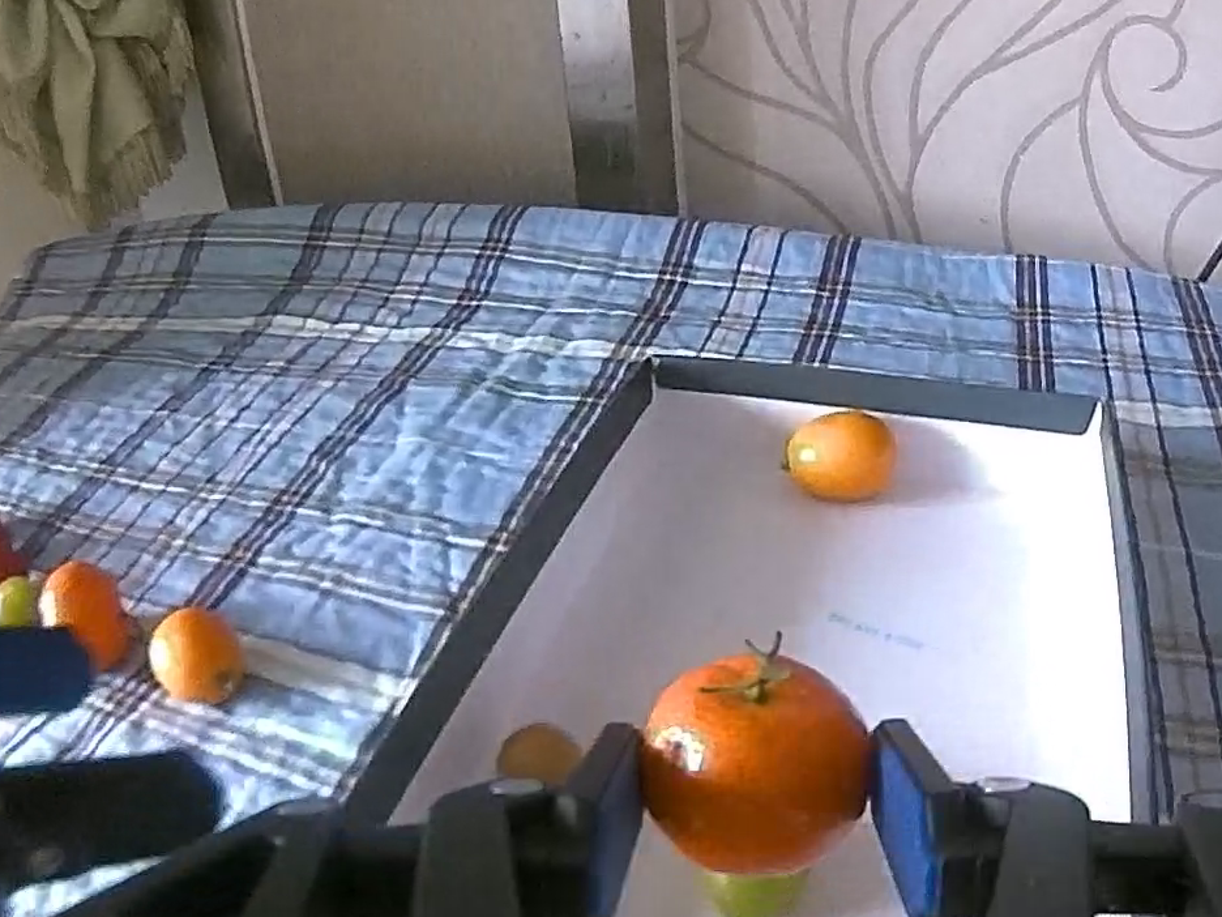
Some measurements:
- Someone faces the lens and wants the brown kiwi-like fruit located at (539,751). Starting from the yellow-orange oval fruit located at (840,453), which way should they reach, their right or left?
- right
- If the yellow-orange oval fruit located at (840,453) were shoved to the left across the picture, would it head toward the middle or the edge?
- the middle
